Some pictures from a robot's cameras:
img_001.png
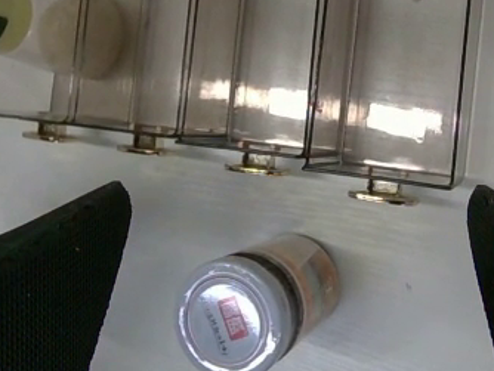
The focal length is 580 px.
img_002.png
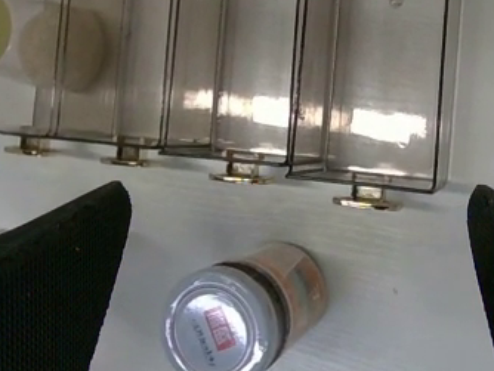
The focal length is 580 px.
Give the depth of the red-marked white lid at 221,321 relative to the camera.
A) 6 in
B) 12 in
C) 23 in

B) 12 in

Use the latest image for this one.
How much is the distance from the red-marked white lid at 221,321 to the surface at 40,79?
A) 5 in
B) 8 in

B) 8 in

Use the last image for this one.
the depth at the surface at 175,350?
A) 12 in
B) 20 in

A) 12 in

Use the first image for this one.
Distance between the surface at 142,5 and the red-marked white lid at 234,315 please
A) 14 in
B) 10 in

B) 10 in

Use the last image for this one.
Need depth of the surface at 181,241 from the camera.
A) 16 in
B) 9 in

A) 16 in

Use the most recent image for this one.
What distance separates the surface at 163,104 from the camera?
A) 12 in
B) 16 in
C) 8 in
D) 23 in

B) 16 in

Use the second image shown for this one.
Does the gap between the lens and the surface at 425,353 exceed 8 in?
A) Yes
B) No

A) Yes

